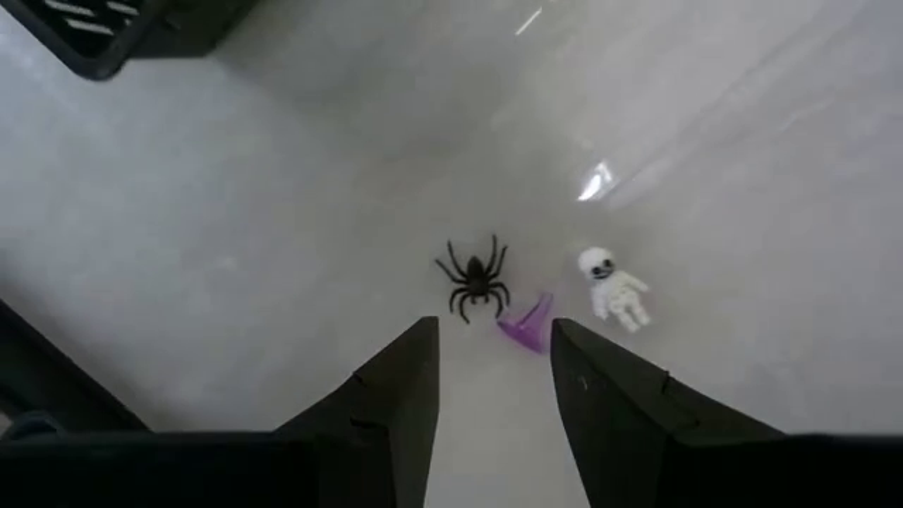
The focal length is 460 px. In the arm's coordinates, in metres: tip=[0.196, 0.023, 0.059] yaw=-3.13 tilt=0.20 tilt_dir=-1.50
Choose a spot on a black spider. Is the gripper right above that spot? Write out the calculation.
Black spider: pixel (474, 277)
Going straight down, the gripper lands at: (484, 281)
Error right in the picture: about -0.004 m
Error up in the picture: about 0.001 m
Picture right, in the arm's axes = (cos(yaw), sin(yaw)) = (cos(-3.13), sin(-3.13)) = (-1.000, -0.012)
Picture up, in the arm's axes = (-sin(yaw), cos(yaw)) = (0.012, -1.000)
Move = error right * picture right + error up * picture up = -0.004 * (-1.000, -0.012) + 0.001 * (0.012, -1.000) = (0.004, -0.001) m
Target = tip + move = (0.196, 0.023) + (0.004, -0.001) = (0.200, 0.022) m
Length of the move = sqrt(0.004^2 + (-0.001)^2) = 0.004 m
Lined up (within 0.02 m)? 0.004 < 0.02, so yes
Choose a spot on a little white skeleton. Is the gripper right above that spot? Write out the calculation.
Little white skeleton: pixel (613, 287)
Going straight down, the gripper lands at: (484, 281)
Error right in the picture: about 0.047 m
Error up in the picture: about -0.001 m
Picture right, in the arm's axes = (cos(yaw), sin(yaw)) = (cos(-3.13), sin(-3.13)) = (-1.000, -0.012)
Picture up, in the arm's axes = (-sin(yaw), cos(yaw)) = (0.012, -1.000)
Move = error right * picture right + error up * picture up = 0.047 * (-1.000, -0.012) + (-0.001) * (0.012, -1.000) = (-0.047, 0.000) m
Target = tip + move = (0.196, 0.023) + (-0.047, 0.000) = (0.149, 0.023) m
Length of the move = sqrt((-0.047)^2 + 0.000^2) = 0.047 m
Lined up (within 0.02 m)? 0.047 >= 0.02, so no
